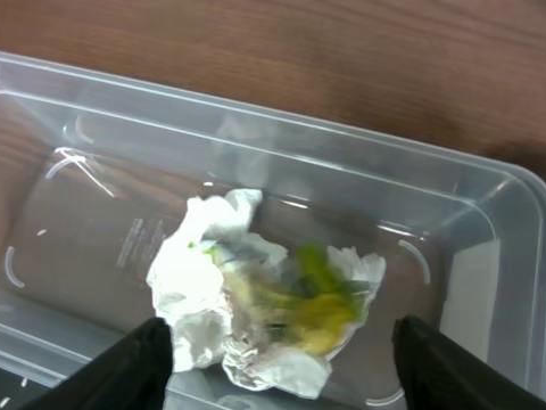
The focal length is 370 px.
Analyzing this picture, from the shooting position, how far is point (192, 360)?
0.192m

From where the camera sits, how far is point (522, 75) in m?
0.270

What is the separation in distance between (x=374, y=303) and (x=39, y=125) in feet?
0.834

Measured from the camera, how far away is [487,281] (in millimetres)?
170

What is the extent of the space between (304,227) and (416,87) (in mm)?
139

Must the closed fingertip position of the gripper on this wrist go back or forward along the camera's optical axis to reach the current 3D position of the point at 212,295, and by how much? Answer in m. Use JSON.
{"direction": "forward", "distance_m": 0.103}

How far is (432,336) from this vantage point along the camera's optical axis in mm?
78

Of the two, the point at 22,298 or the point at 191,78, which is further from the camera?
the point at 191,78

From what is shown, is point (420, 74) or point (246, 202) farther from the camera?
point (420, 74)

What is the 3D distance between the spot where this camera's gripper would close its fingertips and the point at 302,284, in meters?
0.107

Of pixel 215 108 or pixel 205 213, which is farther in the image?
pixel 205 213

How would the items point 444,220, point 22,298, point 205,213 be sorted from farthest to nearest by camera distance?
point 22,298
point 205,213
point 444,220

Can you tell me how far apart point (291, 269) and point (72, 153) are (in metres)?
0.192

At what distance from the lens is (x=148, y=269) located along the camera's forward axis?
247mm

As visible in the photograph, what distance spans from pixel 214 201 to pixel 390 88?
16.0cm

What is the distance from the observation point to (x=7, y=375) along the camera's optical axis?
0.231 meters

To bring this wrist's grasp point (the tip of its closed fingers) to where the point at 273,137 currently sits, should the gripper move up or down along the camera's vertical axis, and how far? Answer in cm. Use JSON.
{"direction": "up", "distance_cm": 6.7}

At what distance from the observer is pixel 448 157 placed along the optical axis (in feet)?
0.499

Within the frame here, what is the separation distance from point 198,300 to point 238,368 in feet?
0.135

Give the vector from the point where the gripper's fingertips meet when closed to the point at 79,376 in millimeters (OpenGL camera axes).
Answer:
(-35, 4, 31)

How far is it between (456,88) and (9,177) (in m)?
0.328

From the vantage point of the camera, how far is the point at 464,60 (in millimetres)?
279

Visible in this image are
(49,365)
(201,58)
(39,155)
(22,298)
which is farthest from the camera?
(201,58)

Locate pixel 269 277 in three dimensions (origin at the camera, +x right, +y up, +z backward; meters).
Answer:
(-0.002, -0.040, -0.206)

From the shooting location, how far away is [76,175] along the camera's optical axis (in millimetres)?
275

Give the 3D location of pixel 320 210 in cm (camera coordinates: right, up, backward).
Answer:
(3.2, -0.3, -24.7)

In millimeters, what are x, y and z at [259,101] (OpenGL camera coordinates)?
(-10, 80, -286)
